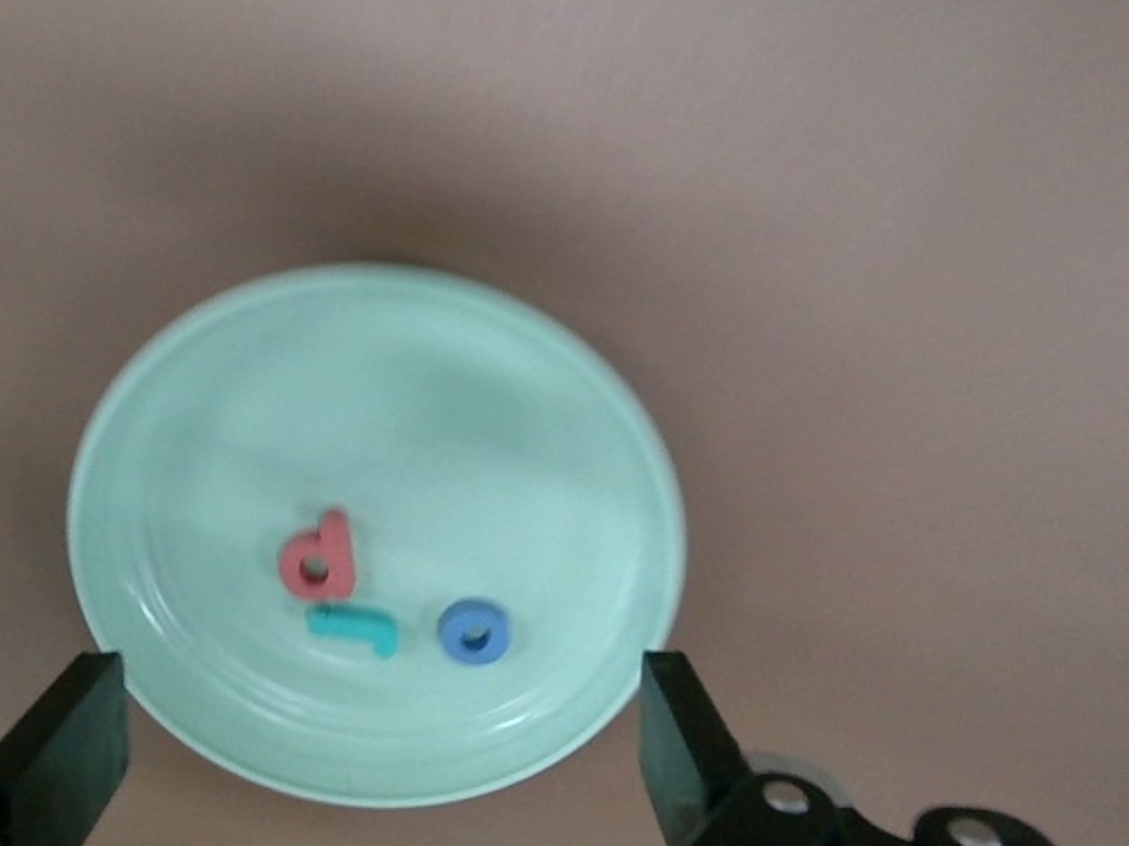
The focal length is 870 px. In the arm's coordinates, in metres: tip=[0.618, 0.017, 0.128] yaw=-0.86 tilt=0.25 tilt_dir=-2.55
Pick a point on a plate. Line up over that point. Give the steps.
Plate: at (401, 399)
Spot straight below the gripper: (420, 400)
Gap right in the image ~ -0.006 m
Gap up in the image ~ 0.000 m
Image right, in the arm's axes = (cos(yaw), sin(yaw)) = (cos(-0.86), sin(-0.86)) = (0.652, -0.758)
Image up, in the arm's axes = (-sin(yaw), cos(yaw)) = (0.758, 0.652)
Move = gap right * image right + gap up * image up = -0.006 * (0.652, -0.758) + 0.000 * (0.758, 0.652) = (-0.004, 0.005) m
New position = tip + move = (0.618, 0.017) + (-0.004, 0.005) = (0.614, 0.022) m
Length of the move = sqrt((-0.004)**2 + 0.005**2) = 0.006 m
Lined up before the move (within 0.02 m)? 0.006 < 0.02, so yes
